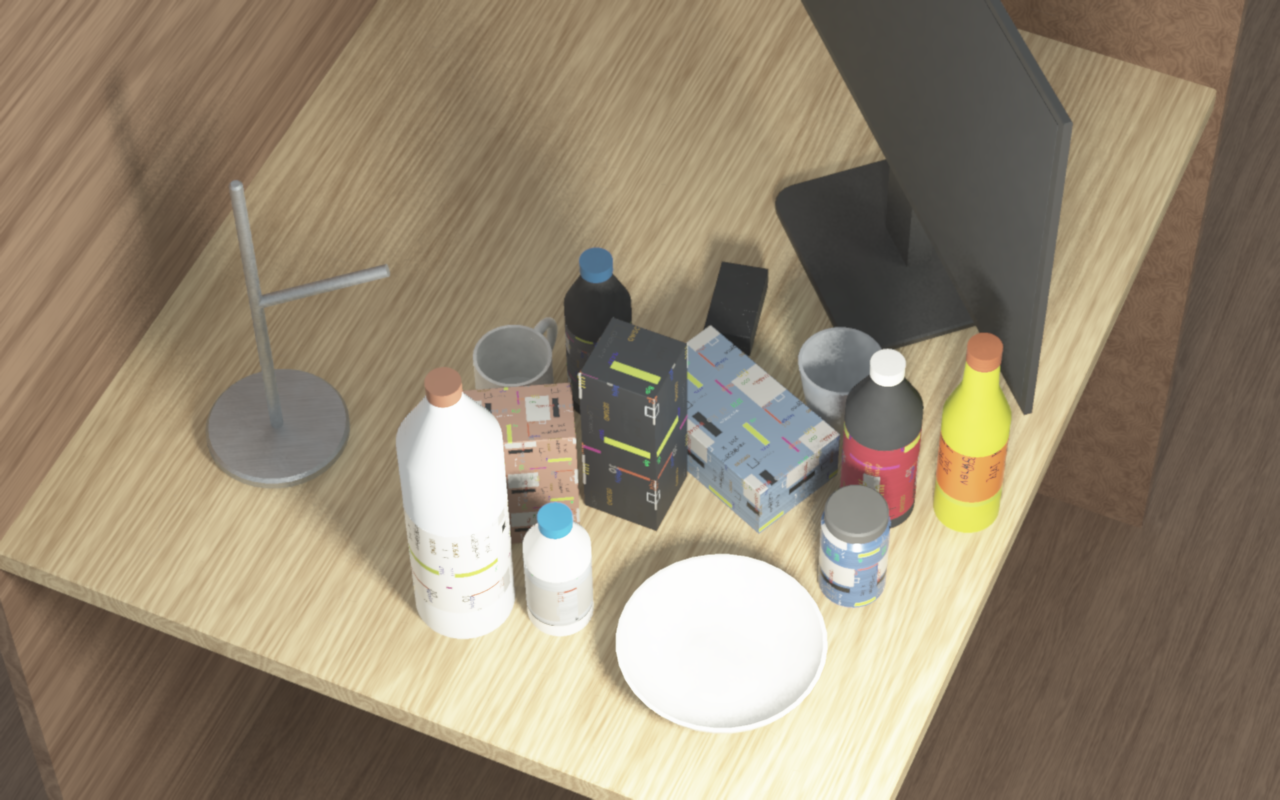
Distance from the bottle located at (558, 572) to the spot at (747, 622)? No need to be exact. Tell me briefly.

Best guess: 0.2 m.

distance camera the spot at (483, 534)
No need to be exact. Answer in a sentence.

I'd estimate 2.6 m.

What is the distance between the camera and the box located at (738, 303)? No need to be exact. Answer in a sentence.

It's roughly 2.9 m from the lens.

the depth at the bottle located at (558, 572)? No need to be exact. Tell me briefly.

Maybe 2.7 m.

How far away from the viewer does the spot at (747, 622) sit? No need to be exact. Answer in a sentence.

Its depth is about 2.8 m.

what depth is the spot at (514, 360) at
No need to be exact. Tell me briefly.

About 2.9 m.

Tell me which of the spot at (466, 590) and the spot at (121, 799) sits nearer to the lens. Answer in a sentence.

It's the spot at (466, 590).

